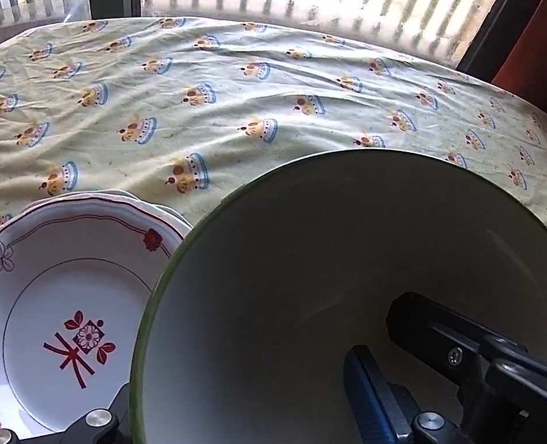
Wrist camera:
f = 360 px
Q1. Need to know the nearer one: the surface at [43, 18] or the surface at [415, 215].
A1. The surface at [415, 215]

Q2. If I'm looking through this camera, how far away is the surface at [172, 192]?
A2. 277 millimetres

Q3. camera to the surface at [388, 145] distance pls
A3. 364 millimetres

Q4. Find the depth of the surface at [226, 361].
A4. 97 millimetres

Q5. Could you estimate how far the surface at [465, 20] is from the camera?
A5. 608 millimetres

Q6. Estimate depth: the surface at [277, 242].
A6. 105 millimetres

